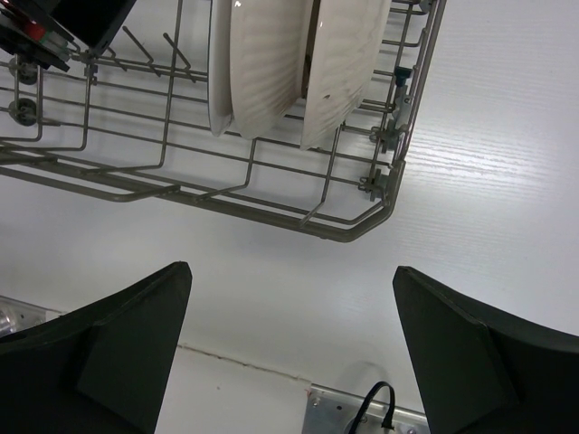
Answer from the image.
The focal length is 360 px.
Please tell me the depth of pixel <299, 57> as seen from the camera. No need to be exact. ~23 centimetres
what is distance of pixel <62, 305> to the camera
No need to be exact. ~52 centimetres
In the actual world, pixel <43, 105> is how far from pixel <195, 132>? No need to be exact. ~22 centimetres
What's the 3D distance pixel <421, 216> to pixel <62, 305>? No need to be exact. ~52 centimetres
How far back from the lens is pixel <43, 105>? No need to be exact. ~46 centimetres
Which one is closer to the lens, pixel <193, 355> or pixel <421, 216>, in this image? pixel <421, 216>
distance from camera to pixel <195, 132>? No need to be exact. ~43 centimetres
